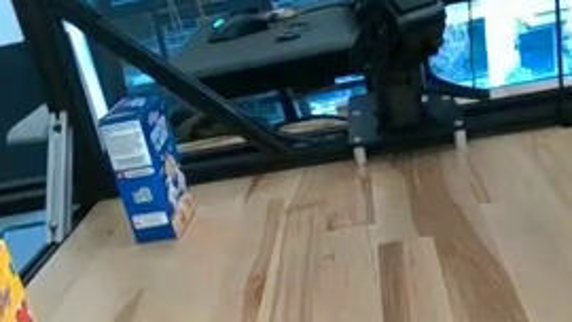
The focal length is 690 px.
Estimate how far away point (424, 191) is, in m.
0.635
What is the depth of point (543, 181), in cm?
60.3
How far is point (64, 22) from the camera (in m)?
0.727
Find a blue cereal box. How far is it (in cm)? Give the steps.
Position in the image: (136, 130)
Edge pixels: (124, 98), (167, 237)
Size in the image = sqrt((167 - 124)**2 + (237 - 98)**2) = 145 px
True size ~ 13.3 cm
Depth = focal length * true size / size in the image = 690 * 13.3 / 145 = 63.3 cm
